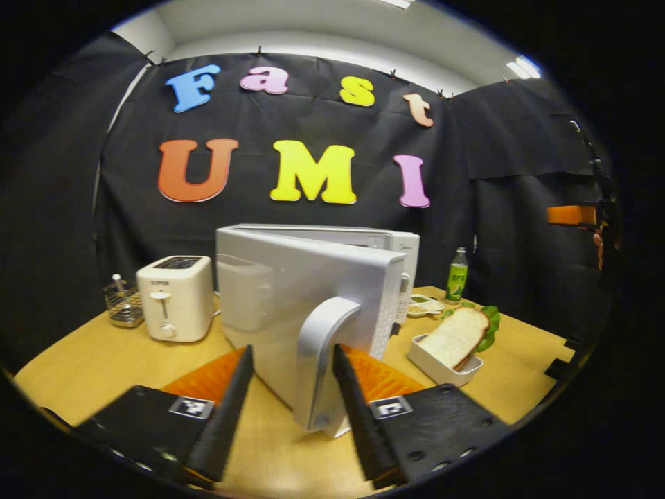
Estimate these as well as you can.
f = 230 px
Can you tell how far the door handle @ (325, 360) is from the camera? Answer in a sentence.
In this image, the depth of the door handle @ (325, 360) is roughly 12.9 cm.
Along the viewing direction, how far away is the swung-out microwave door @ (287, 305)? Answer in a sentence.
The swung-out microwave door @ (287, 305) lies at roughly 18.3 cm from the camera.
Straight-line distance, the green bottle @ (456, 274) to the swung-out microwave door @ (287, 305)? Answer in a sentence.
The segment joining the green bottle @ (456, 274) and the swung-out microwave door @ (287, 305) has a length of 61.7 cm.
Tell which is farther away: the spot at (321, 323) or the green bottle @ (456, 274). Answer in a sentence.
As for the spot at (321, 323) and the green bottle @ (456, 274), the farther away is the green bottle @ (456, 274).
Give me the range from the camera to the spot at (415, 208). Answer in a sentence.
The spot at (415, 208) lies at roughly 92.1 cm from the camera.
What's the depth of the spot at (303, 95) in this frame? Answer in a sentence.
The spot at (303, 95) lies at roughly 76.0 cm from the camera.
